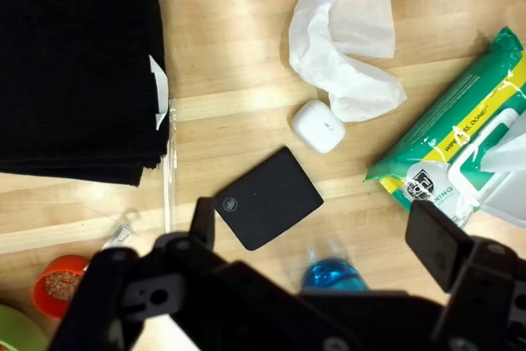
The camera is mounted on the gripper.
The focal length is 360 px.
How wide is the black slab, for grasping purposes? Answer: approx. 11.8 cm
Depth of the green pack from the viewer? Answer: approx. 41.3 cm
